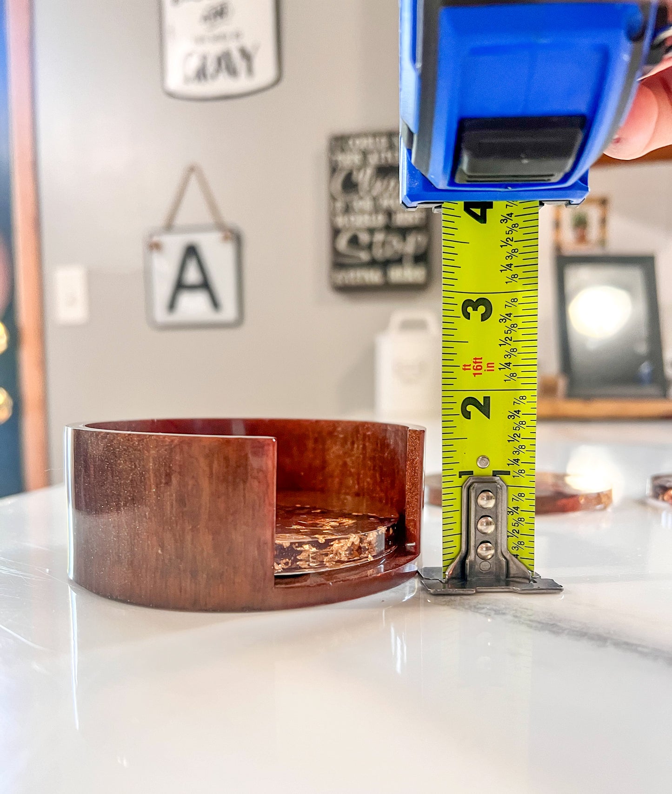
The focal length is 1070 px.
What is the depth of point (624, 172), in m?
2.027
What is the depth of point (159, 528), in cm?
94.8
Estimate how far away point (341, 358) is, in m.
1.942
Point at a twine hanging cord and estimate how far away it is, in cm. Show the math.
Pixel: (206, 195)
Edges: (182, 175), (225, 240)
Apparent size = √((225 - 182)² + (240 - 175)²) = 78 px
Real size ≈ 14.4 cm
Depth = focal length · real size / apparent size = 1070 · 14.4 / 78 = 197.5 cm
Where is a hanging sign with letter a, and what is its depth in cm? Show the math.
Pixel: (195, 268)
Edges: (193, 326), (195, 165)
Apparent size = √((195 - 193)² + (326 - 165)²) = 161 px
Real size ≈ 29.6 cm
Depth = focal length · real size / apparent size = 1070 · 29.6 / 161 = 196.7 cm
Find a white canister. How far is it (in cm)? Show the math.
Pixel: (409, 365)
Edges: (405, 415), (412, 310)
Apparent size = √((412 - 405)² + (415 - 310)²) = 105 px
Real size ≈ 17.9 cm
Depth = focal length · real size / apparent size = 1070 · 17.9 / 105 = 182.4 cm
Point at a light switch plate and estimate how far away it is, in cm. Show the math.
Pixel: (71, 294)
Edges: (70, 264), (72, 325)
Apparent size = √((72 - 70)² + (325 - 264)²) = 61 px
Real size ≈ 11.5 cm
Depth = focal length · real size / apparent size = 1070 · 11.5 / 61 = 201.7 cm
